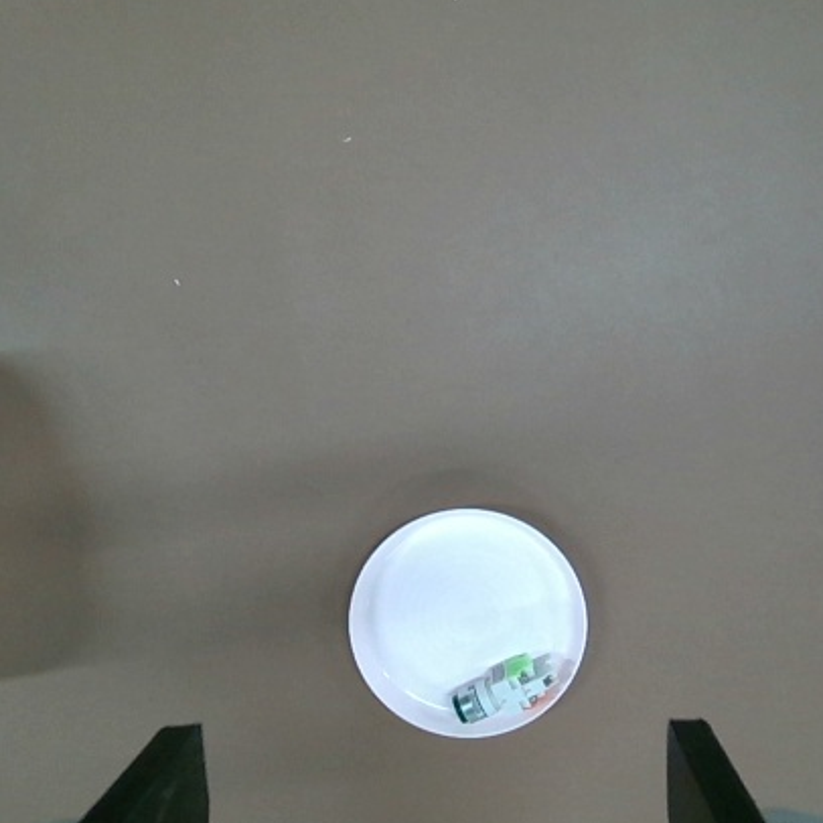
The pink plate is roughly 0.186 meters across.
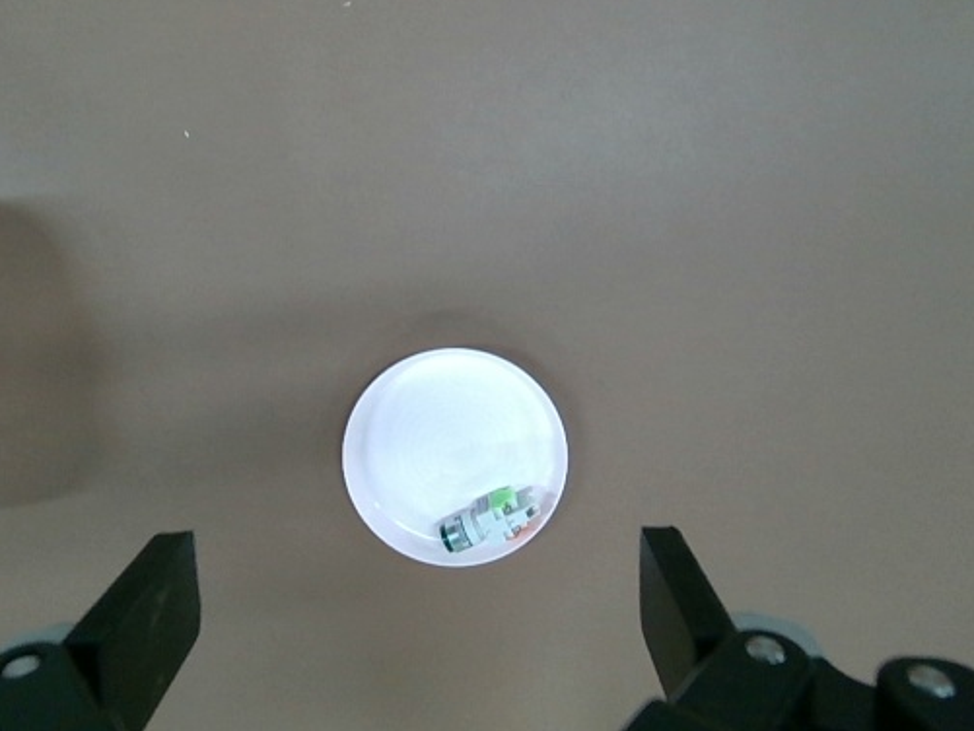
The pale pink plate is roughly 0.185 meters across.
